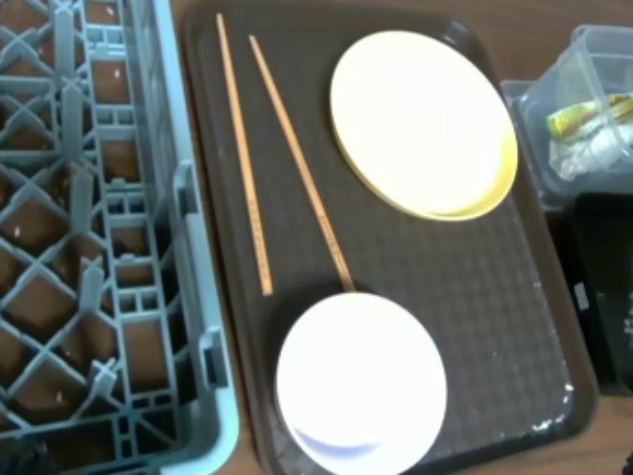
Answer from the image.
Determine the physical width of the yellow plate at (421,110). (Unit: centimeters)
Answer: Just about 18.7 cm.
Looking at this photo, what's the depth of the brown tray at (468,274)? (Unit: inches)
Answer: Roughly 19.9 in from the viewpoint.
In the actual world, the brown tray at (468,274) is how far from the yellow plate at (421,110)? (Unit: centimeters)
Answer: Close to 15.5 cm.
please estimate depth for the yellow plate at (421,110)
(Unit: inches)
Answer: Depth: 21.3 in.
